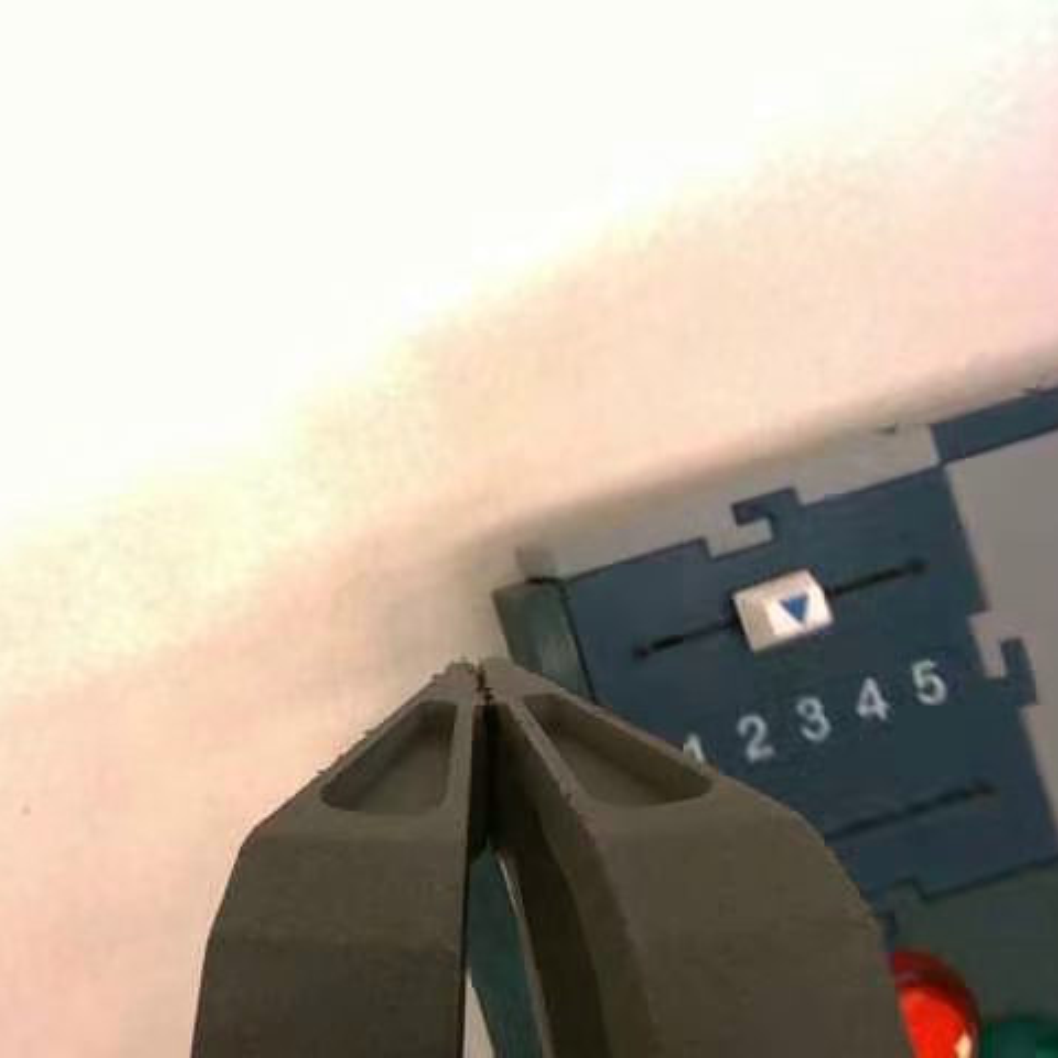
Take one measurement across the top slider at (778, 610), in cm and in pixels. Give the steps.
Physical span ≈ 2.1 cm
Edge pixels: (742, 623), (825, 594)
Span in pixels = sqrt((825 - 742)^2 + (623 - 594)^2) = 88 px
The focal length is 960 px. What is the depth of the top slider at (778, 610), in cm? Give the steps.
Depth = focal length * physical span / span in pixels = 960 * 2.1 / 88 = 22.9 cm
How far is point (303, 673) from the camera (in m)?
0.314
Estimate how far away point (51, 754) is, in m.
0.312
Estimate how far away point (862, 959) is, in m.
0.070
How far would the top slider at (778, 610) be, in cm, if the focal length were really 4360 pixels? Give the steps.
Depth = focal length * physical span / span in pixels = 4360 * 2.1 / 88 = 104.0 cm
